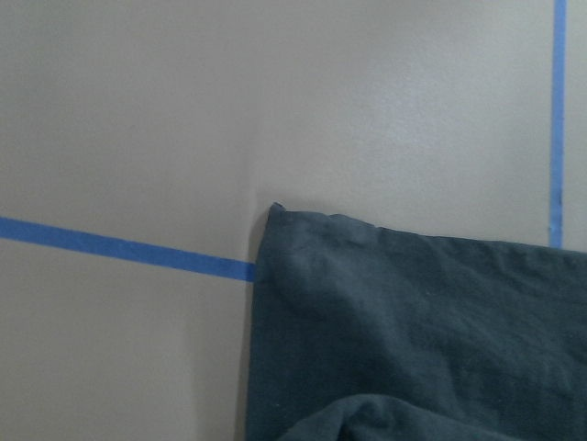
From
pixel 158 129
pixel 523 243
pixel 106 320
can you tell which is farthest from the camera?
pixel 523 243

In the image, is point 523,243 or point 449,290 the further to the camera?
point 523,243

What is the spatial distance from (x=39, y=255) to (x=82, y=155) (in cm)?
5.5

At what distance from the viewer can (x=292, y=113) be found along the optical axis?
0.249 m

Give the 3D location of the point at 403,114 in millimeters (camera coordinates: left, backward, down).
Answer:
(-67, -263, -67)

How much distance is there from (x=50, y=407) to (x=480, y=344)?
0.732ft

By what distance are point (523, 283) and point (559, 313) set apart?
2.8cm

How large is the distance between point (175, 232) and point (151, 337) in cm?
5.4

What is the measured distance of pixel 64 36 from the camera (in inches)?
9.08

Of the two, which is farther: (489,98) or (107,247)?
(489,98)

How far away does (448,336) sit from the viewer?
0.235 m

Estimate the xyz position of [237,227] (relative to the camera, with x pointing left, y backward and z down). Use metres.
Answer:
(0.031, -0.232, 0.002)

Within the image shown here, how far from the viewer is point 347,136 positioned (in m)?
0.253

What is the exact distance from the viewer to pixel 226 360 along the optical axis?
0.724ft

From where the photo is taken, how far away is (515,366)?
240mm

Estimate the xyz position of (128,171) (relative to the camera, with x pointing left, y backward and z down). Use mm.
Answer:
(87, -226, -27)

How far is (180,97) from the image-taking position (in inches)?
9.35

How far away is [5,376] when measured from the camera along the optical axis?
0.655 feet

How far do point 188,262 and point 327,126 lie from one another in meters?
0.112

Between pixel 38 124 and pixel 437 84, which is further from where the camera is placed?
pixel 437 84

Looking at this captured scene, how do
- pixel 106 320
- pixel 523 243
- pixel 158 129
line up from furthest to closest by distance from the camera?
1. pixel 523 243
2. pixel 158 129
3. pixel 106 320

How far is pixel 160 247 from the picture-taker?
222 millimetres

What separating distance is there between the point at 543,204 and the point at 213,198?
20.7 cm
